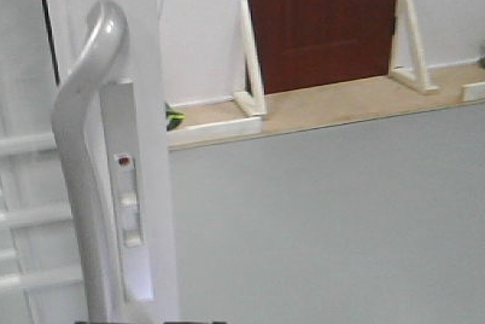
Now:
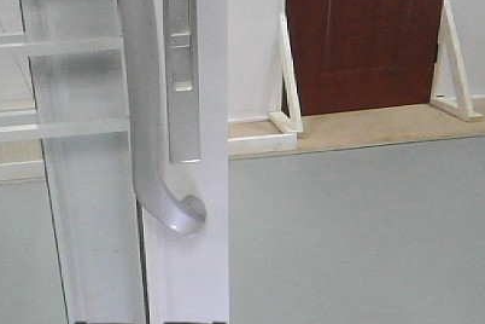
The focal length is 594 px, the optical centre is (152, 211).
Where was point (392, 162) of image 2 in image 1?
[353, 142]
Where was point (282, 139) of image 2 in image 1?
[247, 123]
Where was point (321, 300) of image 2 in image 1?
[287, 296]
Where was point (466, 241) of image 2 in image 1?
[421, 226]
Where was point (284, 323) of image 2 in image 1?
[253, 322]
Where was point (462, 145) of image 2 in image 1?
[419, 121]
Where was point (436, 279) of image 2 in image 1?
[393, 269]
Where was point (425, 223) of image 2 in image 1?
[383, 208]
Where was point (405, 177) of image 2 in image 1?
[365, 158]
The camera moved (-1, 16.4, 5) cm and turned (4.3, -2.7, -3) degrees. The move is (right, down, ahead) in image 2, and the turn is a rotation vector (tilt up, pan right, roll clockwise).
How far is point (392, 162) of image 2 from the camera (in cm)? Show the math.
In image 1: (353, 142)
Lens distortion: small
Corrected for the turn = (353, 142) rotated by (-4.3, 2.7, 3) degrees = (386, 198)
Shift in y = 198 − 162 = 36 px
Pixels from centre = 198 − 211 = -13 px
Depth = (focal length × move down − pixels from centre × move ahead) / shift = (594 × 16.4 − (-13) × 5) / 36 = (9741.6 − (-65)) / 36 = 9806.6 / 36 = 272.4 cm
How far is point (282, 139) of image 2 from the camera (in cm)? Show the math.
In image 1: (247, 123)
Lens distortion: small
Corrected for the turn = (247, 123) rotated by (-4.3, 2.7, 3) degrees = (278, 173)
Shift in y = 173 − 139 = 34 px
Pixels from centre = 173 − 211 = -38 px
Depth = (focal length × move down − pixels from centre × move ahead) / shift = (594 × 16.4 − (-38) × 5) / 34 = (9741.6 − (-190)) / 34 = 9931.6 / 34 = 292.1 cm
